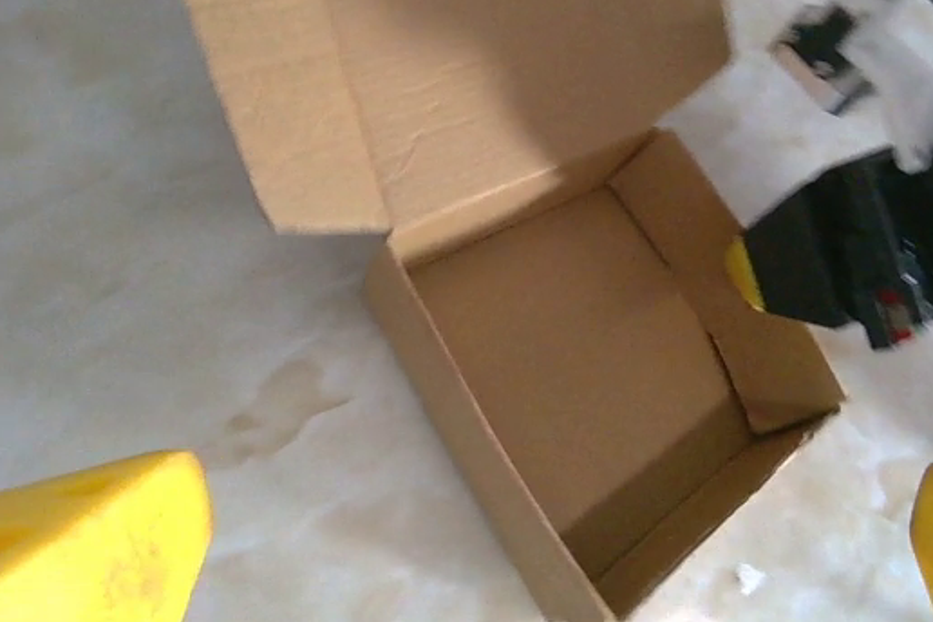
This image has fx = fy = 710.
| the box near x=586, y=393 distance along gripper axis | 185mm |
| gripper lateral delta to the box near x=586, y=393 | 12mm right |
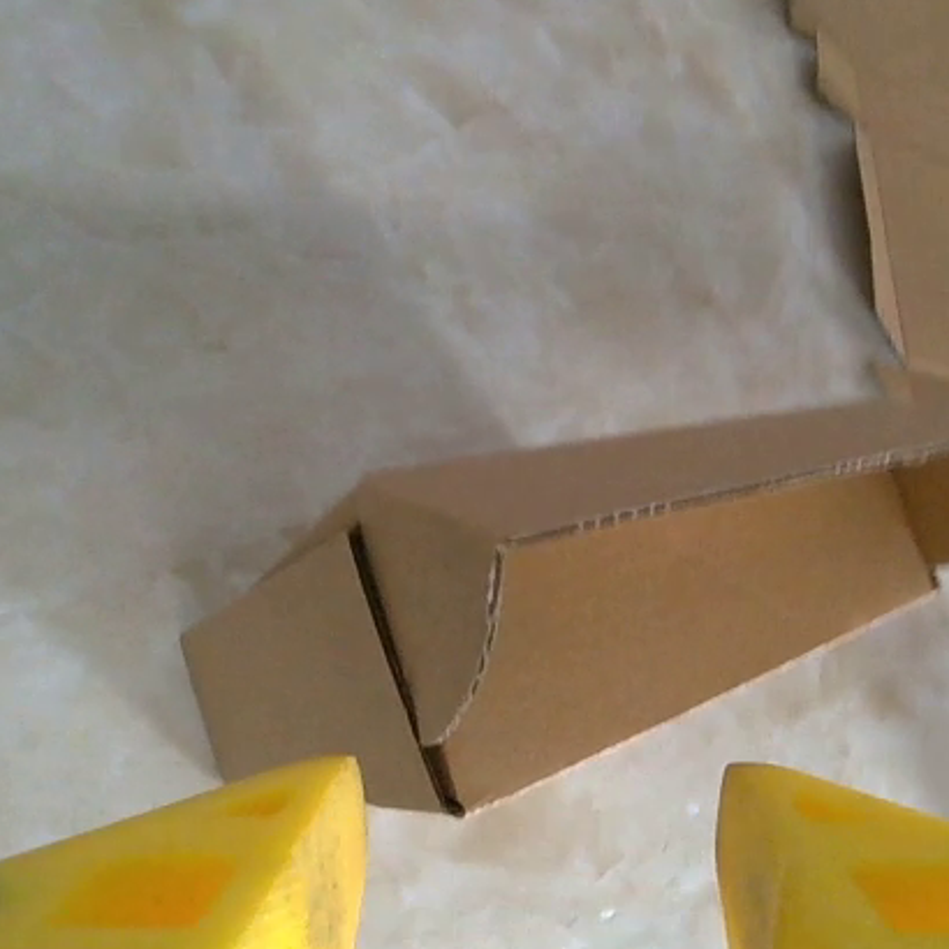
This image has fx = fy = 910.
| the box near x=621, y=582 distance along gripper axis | 85mm |
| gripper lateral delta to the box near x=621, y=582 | 16mm right |
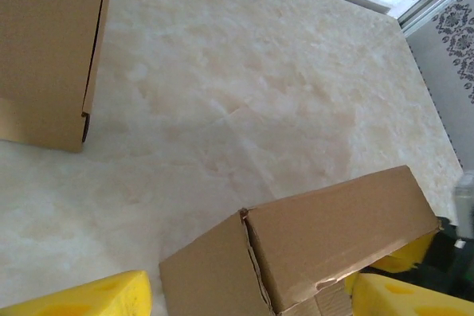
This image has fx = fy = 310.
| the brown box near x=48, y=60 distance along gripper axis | 165mm |
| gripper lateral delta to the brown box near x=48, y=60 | 147mm left |
